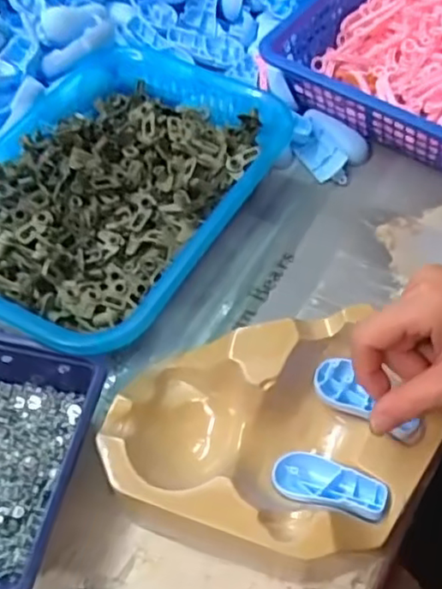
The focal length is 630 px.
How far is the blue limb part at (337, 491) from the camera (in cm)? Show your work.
Edge pixels: (272, 469), (389, 501)
Actual size ≈ 7.1 cm
Size in pixels = sqrt((389 - 272)^2 + (501 - 469)^2) = 121 px
Depth = focal length * actual size / size in pixels = 630 * 7.1 / 121 = 37.0 cm
